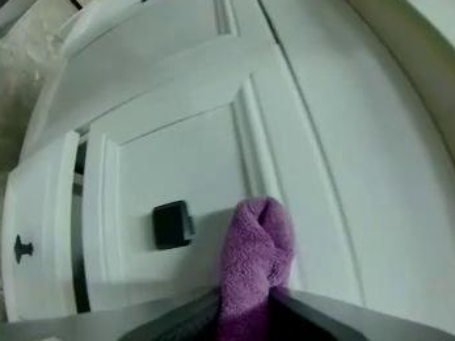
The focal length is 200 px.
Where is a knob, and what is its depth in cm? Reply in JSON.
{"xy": [172, 223], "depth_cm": 12.3}
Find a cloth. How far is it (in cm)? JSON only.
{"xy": [248, 318], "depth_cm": 8.4}
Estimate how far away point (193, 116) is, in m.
0.155
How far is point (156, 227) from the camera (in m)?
0.125
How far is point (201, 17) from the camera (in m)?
0.195
